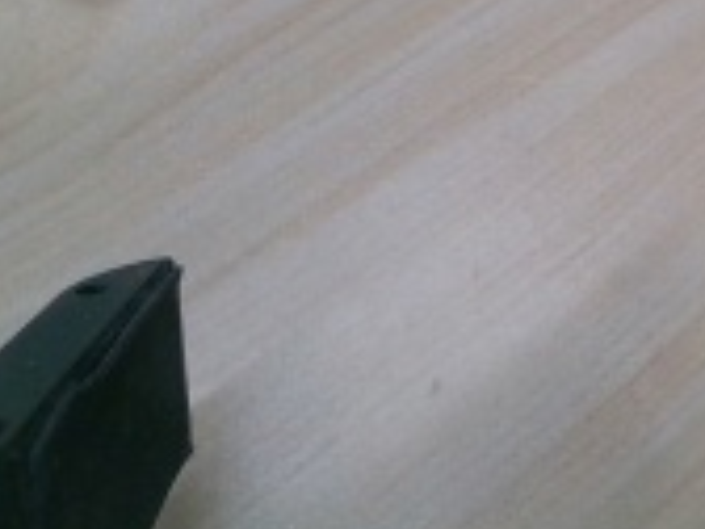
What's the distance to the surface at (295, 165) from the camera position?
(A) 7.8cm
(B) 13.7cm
B
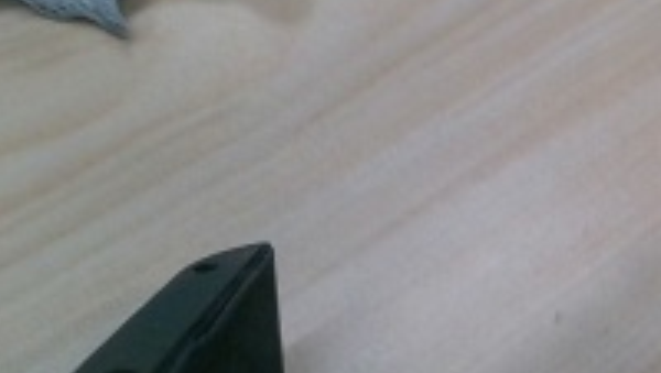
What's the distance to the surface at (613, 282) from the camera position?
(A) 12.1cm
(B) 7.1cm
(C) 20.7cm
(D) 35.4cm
A
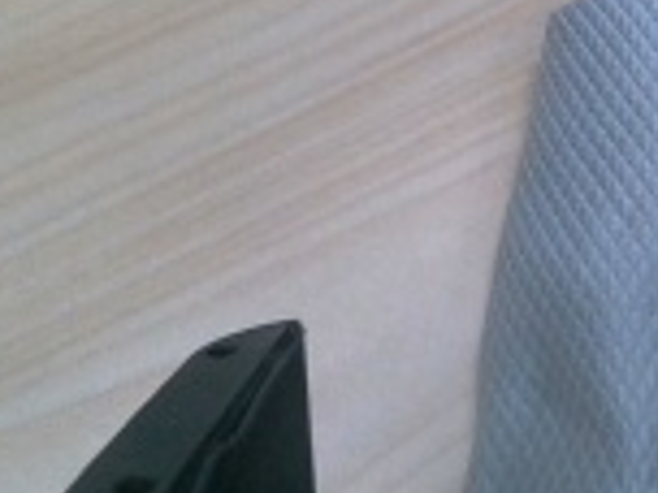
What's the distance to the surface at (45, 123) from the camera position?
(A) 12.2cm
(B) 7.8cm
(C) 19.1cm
C
